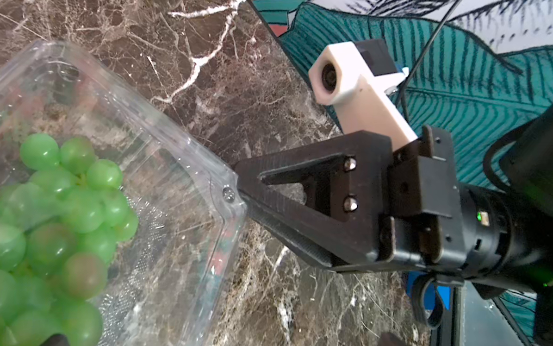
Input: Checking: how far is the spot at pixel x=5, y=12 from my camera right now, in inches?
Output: 6.6 inches
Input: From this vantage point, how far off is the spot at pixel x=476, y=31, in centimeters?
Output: 37.3 centimeters
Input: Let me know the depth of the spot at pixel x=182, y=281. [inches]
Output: 7.9 inches
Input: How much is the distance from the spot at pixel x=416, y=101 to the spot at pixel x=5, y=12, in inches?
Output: 17.2 inches
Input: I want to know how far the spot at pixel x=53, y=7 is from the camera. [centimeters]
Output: 19.0 centimeters
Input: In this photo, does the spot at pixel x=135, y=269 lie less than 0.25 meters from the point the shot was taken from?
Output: Yes
